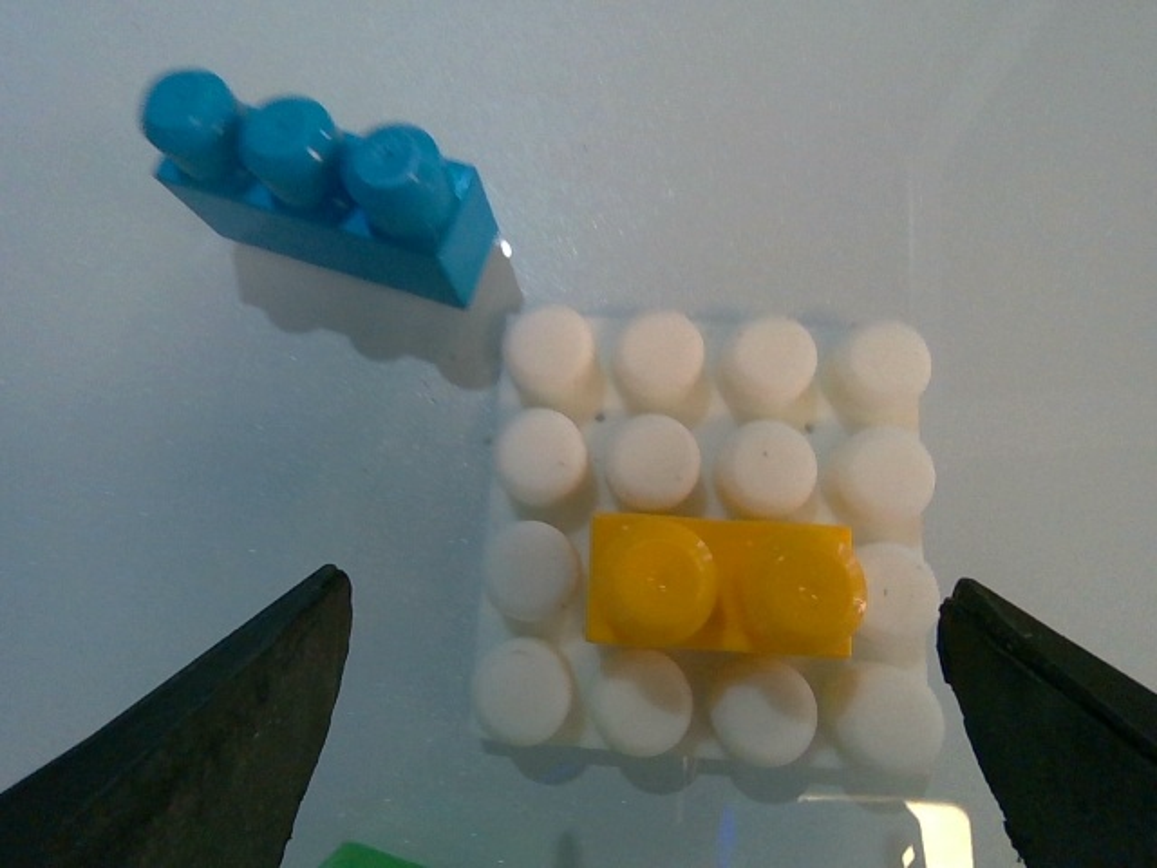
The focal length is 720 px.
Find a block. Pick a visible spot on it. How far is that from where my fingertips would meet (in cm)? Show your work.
Where the fingertips would meet: pixel (640, 595), depth ≈ 10.2 cm
Block: pixel (724, 583), depth ≈ 16.7 cm
Forward = object depth − fingertip depth = 16.7 − 10.2 = 6.5 cm
Right of the fingertips ≈ 2.5 cm
Down from the fingertips ≈ 1.1 cm
Straight-line distance = √(forward² + right² + down²) = √(6.5² + 2.5² + 1.1²) = 7.1 cm
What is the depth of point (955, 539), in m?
0.245
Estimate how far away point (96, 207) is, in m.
0.294
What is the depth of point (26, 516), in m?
0.260
